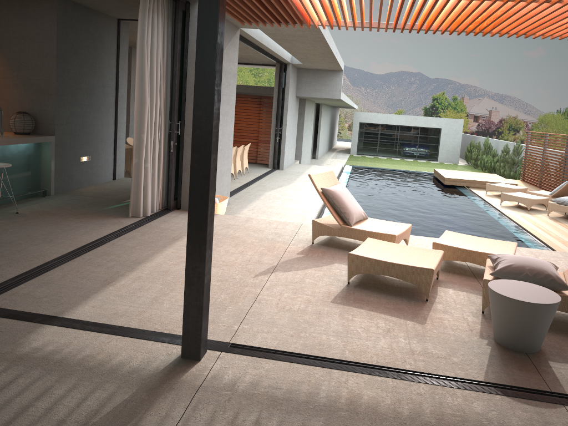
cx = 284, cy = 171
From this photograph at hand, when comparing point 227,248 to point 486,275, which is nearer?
point 486,275

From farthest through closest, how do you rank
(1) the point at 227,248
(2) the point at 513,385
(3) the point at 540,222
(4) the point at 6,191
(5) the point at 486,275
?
(3) the point at 540,222 > (4) the point at 6,191 > (1) the point at 227,248 > (5) the point at 486,275 > (2) the point at 513,385

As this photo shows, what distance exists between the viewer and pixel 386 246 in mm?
4905

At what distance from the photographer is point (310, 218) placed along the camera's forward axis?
28.2ft

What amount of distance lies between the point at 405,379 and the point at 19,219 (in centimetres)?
498

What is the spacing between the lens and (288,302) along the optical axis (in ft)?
13.2

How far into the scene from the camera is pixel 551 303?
3.30 metres

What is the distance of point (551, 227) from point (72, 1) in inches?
366

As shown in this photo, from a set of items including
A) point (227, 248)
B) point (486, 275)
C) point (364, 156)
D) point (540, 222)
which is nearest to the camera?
point (486, 275)

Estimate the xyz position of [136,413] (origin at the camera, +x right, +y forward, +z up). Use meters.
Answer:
(-0.73, 2.42, -1.19)

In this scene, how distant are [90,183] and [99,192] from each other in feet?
1.99

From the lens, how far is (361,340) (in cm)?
342

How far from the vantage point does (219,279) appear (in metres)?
4.41

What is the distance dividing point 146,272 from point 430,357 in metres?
2.55

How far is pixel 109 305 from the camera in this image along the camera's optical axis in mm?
3689

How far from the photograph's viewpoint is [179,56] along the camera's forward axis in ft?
22.3

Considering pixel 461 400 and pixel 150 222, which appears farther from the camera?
pixel 150 222

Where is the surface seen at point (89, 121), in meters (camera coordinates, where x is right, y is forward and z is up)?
(-3.27, 8.25, 0.85)

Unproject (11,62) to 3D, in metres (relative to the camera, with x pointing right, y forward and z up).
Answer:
(-4.09, 7.35, 1.64)

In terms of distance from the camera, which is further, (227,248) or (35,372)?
(227,248)

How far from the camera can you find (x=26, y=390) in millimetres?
2541

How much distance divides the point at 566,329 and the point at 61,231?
199 inches

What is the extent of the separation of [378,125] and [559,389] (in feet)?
96.0
